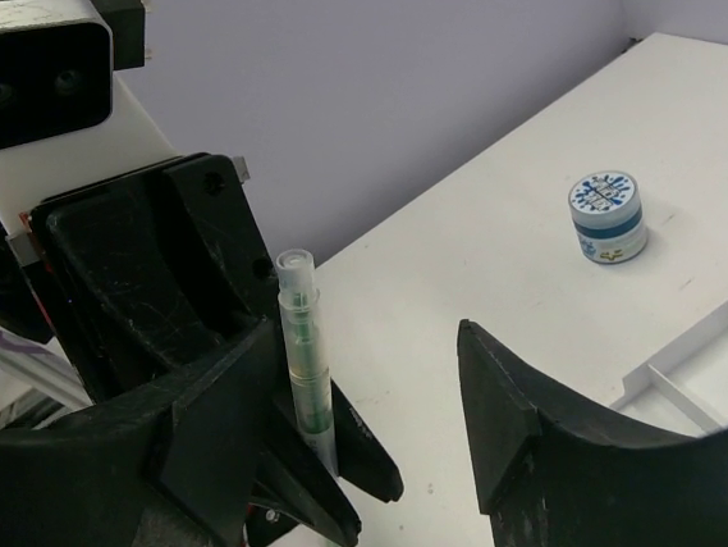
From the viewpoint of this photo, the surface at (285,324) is 11.7 cm away.
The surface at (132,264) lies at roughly 14.9 cm from the camera.
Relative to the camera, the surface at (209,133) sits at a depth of 65.3 cm.
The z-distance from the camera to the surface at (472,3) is 67.7 cm.
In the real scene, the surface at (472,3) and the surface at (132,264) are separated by 68.0 cm, point to point.
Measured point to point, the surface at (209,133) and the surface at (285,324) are 59.8 cm apart.
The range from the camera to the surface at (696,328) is 38.3 cm.
